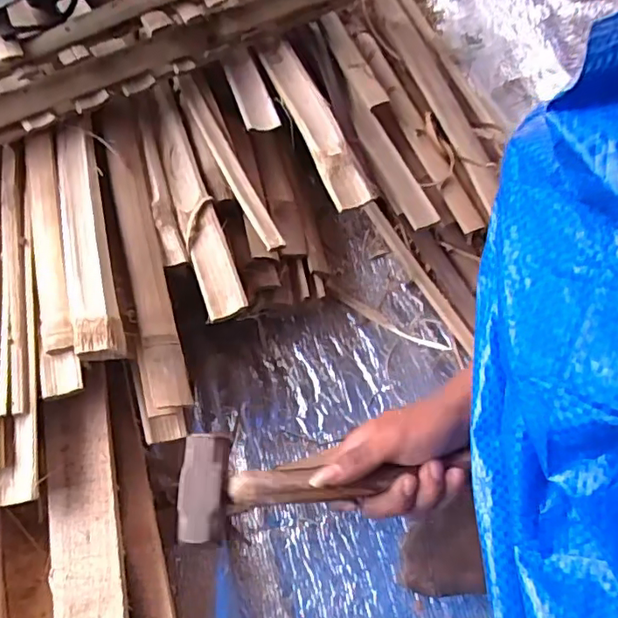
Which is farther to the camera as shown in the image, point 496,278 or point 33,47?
point 33,47

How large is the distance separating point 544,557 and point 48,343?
36.6 centimetres

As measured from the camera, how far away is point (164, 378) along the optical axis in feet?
1.453

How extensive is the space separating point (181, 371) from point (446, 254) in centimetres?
30.9

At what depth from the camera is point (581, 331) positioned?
0.689ft

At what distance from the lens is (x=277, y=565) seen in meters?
0.497

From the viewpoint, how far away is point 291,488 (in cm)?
39.1

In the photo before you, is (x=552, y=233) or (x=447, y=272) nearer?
(x=552, y=233)

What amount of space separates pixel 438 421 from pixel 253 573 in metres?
0.242

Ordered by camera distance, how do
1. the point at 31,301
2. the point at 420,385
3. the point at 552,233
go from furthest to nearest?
the point at 420,385
the point at 31,301
the point at 552,233

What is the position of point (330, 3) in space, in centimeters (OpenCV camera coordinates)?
(1.9, -30.5, 61.3)

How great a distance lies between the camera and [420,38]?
27.63 inches

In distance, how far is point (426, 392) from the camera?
0.562m

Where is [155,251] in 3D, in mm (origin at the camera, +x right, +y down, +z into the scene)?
(-138, -48, 499)

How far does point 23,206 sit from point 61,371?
151 mm

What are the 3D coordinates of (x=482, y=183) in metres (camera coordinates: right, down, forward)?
(0.179, -0.126, 0.622)

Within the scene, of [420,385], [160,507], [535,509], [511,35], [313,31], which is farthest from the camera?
[511,35]

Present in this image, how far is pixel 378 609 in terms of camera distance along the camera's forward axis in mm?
487

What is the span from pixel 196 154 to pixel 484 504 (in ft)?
1.336

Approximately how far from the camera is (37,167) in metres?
0.484

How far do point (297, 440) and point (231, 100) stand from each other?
34.2cm

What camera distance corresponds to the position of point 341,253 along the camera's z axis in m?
0.622

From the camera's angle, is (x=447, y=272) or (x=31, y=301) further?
(x=447, y=272)
